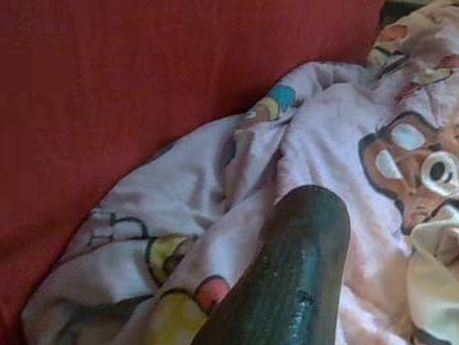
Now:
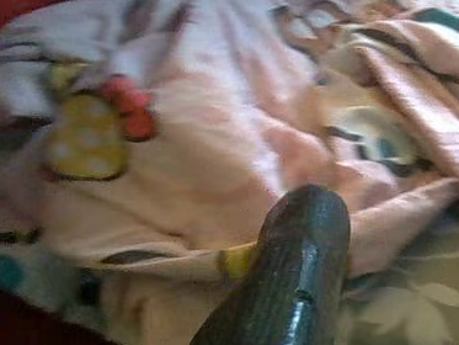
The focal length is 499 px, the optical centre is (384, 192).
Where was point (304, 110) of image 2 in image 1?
[392, 296]
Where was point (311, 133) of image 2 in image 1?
[400, 335]
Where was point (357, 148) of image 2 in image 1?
out of view
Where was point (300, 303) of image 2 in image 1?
on the gripper
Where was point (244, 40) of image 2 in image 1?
hidden
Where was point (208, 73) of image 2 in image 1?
hidden
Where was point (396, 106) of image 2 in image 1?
out of view
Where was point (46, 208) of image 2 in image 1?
out of view
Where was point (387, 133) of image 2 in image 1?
out of view
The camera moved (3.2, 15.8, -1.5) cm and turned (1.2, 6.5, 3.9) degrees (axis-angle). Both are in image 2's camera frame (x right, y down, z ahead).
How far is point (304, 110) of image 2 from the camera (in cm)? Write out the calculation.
Match in image 1: (392, 296)
Lens distortion: small
With the camera's turn undone = (392, 296) rotated by (-1.2, -6.5, -3.9) degrees = (343, 309)
Parallax in y = 309 - 110 = 199 px
Pixels from centre = 309 - 192 = 117 px
Depth = (focal length * move down - pixels from centre * move ahead) / parallax = (499 * 15.8 - 117 * (-1.5)) / 199 = (7884.2 - (-175.5)) / 199 = 8059.7 / 199 = 40.5 cm
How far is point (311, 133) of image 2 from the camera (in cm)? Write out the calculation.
Match in image 1: (400, 335)
Lens distortion: small
With the camera's turn undone = (400, 335) rotated by (-1.2, -6.5, -3.9) degrees = (353, 347)
Parallax in y = 347 - 133 = 214 px
Pixels from centre = 347 - 192 = 155 px
Depth = (focal length * move down - pixels from centre * move ahead) / parallax = (499 * 15.8 - 155 * (-1.5)) / 214 = (7884.2 - (-232.5)) / 214 = 8116.7 / 214 = 37.9 cm
